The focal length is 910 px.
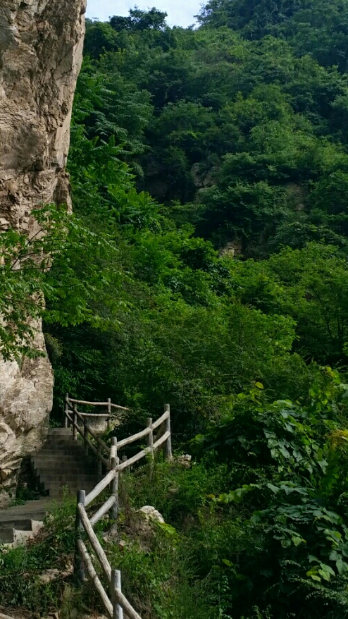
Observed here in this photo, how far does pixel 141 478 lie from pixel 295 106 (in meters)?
32.1

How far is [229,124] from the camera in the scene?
3805cm

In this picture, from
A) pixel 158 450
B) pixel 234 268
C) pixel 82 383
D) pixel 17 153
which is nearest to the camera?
pixel 158 450

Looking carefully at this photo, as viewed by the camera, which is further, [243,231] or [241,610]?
[243,231]

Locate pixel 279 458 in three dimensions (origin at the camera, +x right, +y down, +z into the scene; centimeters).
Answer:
(118, 165, 1057)

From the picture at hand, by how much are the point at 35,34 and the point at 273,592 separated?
10908 millimetres

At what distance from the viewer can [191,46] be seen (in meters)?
47.7

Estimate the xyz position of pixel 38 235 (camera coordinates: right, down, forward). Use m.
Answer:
(-2.41, -1.31, 16.03)

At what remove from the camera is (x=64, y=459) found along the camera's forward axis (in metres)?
17.1

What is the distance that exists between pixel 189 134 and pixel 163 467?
89.4 ft

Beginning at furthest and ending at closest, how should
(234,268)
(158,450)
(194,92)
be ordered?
(194,92)
(234,268)
(158,450)

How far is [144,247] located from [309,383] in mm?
11598

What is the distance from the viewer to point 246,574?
9545mm

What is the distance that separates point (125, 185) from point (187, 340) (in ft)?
46.6

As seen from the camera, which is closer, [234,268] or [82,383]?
[82,383]

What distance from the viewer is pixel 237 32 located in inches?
2139

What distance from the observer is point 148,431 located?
1353cm

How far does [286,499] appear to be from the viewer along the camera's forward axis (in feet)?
33.3

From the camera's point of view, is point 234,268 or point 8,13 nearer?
point 8,13

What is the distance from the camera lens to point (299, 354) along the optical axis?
17357 millimetres

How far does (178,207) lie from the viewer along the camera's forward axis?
3414 cm

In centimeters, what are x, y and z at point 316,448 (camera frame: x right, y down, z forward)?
(158, 152, 1043)

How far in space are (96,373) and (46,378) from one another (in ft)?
9.21
